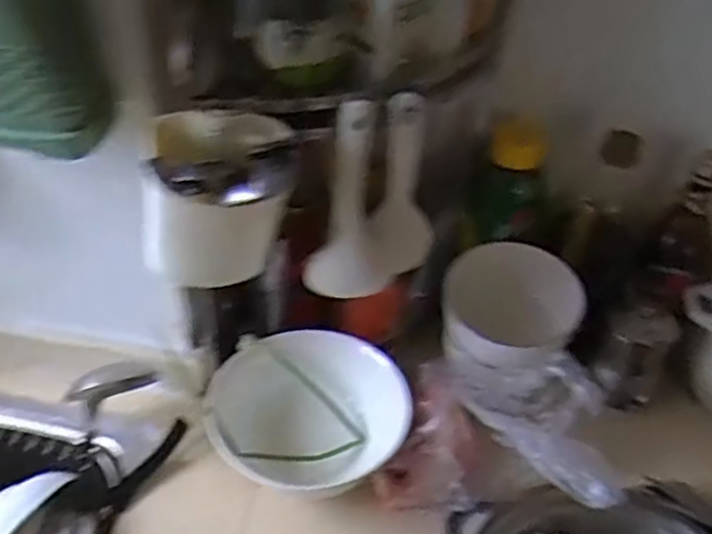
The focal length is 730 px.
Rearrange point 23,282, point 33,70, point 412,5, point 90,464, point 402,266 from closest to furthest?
1. point 33,70
2. point 412,5
3. point 402,266
4. point 90,464
5. point 23,282

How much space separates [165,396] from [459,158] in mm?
380

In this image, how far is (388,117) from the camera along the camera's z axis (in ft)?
1.828

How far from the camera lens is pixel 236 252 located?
0.590 meters

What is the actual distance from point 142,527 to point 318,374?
21.7cm

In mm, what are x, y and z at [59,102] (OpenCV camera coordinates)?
(-199, -111, 489)

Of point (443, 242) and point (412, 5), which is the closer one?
point (412, 5)

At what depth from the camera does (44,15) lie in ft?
1.523

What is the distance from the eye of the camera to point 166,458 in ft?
2.297

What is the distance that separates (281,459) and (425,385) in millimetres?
149

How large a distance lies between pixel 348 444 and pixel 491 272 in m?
0.221

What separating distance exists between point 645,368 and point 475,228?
0.719 ft

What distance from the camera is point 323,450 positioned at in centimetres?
68.5

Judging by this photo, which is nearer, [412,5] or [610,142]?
[412,5]

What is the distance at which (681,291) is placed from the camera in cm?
79.1

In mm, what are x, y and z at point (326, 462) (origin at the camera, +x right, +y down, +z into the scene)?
(-28, 183, 681)

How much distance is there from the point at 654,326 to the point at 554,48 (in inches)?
14.05

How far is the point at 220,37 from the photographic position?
0.544 meters

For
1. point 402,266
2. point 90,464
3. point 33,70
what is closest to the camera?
point 33,70

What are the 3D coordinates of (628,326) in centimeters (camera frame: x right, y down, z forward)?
(27.8, 6.1, 74.1)

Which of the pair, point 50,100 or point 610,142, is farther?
point 610,142

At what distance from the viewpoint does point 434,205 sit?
2.510 feet

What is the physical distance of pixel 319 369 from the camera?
0.716 meters
